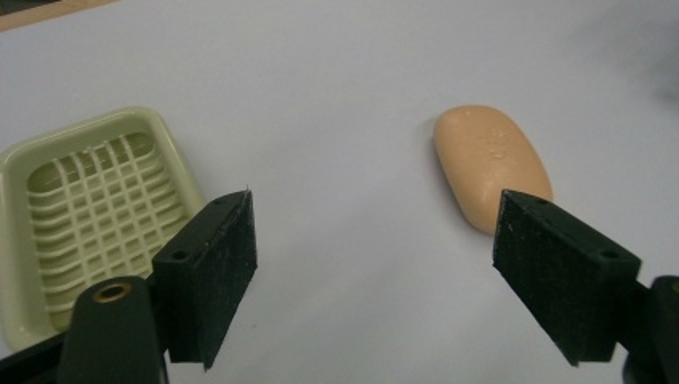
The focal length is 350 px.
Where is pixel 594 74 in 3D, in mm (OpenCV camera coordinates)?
(206, -95, 278)

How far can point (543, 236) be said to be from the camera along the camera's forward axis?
7.9 cm

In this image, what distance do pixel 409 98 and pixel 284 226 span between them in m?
0.135

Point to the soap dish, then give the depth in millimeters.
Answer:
(90, 213), 177 millimeters

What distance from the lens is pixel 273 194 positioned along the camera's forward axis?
20.6 centimetres

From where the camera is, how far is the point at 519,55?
0.289 metres

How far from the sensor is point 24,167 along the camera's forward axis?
181 millimetres

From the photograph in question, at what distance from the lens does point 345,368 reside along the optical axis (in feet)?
0.511

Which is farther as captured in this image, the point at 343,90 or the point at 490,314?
the point at 343,90

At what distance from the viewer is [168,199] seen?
18.5 cm

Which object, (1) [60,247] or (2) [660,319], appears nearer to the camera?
(2) [660,319]

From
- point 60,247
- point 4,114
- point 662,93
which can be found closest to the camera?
point 60,247

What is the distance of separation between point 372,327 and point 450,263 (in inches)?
2.15

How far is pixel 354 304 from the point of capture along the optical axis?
0.171 metres

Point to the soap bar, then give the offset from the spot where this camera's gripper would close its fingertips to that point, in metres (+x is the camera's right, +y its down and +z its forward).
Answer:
(490, 165), offset (0.074, -0.022, 0.078)

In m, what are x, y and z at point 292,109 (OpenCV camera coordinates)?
(-0.033, -0.058, 0.245)

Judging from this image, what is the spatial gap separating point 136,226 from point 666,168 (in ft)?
1.056

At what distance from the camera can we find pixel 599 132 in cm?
24.3
